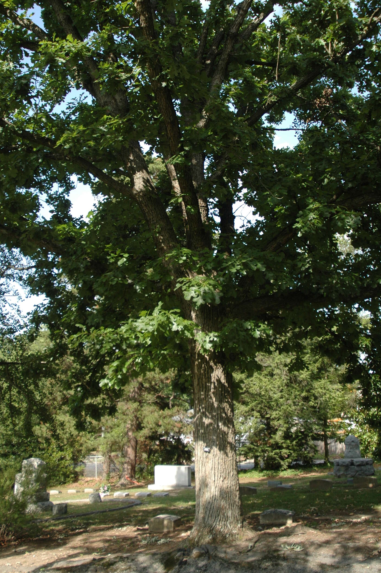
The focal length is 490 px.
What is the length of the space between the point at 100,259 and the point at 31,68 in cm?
352

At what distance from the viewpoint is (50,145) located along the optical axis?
7555 millimetres

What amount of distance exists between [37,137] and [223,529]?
6.55 m

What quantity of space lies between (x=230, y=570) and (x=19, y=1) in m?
9.73

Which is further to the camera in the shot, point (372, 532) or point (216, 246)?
point (216, 246)

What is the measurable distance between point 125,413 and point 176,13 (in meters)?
18.7

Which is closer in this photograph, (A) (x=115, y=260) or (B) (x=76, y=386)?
(A) (x=115, y=260)

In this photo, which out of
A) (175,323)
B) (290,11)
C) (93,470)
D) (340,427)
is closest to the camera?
(175,323)

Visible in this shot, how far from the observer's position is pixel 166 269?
26.6 ft

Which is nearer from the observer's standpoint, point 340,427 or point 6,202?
point 6,202

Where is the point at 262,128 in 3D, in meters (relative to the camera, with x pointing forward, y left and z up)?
(9.85, -1.47, 3.24)

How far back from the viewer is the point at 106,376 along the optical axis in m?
10.2

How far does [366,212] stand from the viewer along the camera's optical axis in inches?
364

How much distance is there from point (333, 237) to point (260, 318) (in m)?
2.17

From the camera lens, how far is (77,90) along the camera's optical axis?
31.1ft

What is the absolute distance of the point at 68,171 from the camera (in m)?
7.97

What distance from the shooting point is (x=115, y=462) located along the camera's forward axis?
2730 centimetres

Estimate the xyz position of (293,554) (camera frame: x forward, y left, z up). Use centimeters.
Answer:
(658, -139, -359)

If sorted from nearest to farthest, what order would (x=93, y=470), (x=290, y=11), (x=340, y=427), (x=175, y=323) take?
1. (x=175, y=323)
2. (x=290, y=11)
3. (x=340, y=427)
4. (x=93, y=470)

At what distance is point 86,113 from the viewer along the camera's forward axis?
26.5 feet

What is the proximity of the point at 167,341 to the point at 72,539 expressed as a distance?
443cm

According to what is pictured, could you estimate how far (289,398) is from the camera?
2284 centimetres

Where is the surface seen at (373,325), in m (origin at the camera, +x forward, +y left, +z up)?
(10.91, -4.15, -0.88)
